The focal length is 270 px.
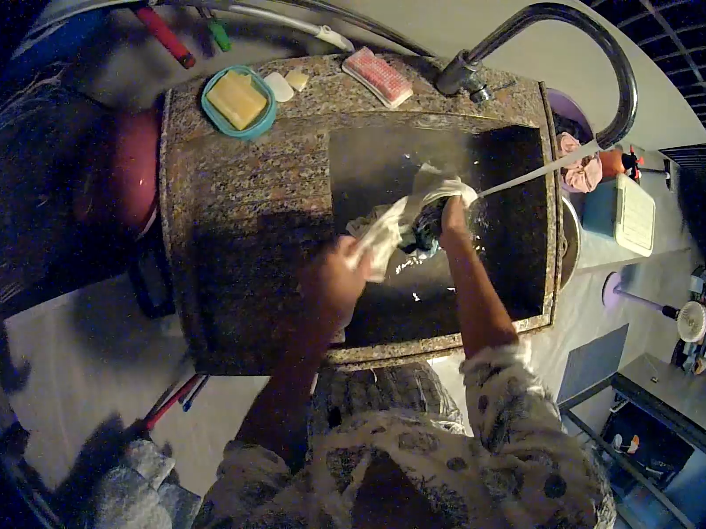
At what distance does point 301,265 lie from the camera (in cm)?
50.8

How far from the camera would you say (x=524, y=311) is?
540 mm

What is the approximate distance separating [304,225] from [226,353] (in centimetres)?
30.3

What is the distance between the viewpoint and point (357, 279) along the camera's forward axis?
16.27 inches

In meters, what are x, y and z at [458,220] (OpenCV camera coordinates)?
(0.199, -0.083, 0.483)

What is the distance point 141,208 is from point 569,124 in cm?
131.8

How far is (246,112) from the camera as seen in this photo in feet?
1.228

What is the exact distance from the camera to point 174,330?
0.496 metres

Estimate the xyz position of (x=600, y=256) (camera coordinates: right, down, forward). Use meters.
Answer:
(1.177, -0.041, 0.896)

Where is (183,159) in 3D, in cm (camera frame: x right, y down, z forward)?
(-32.9, -19.9, 41.9)

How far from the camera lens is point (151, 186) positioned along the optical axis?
0.464 m

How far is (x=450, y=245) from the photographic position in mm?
470

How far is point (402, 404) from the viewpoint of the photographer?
0.538 m

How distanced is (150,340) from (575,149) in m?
1.384

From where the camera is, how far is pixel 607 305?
1440 millimetres
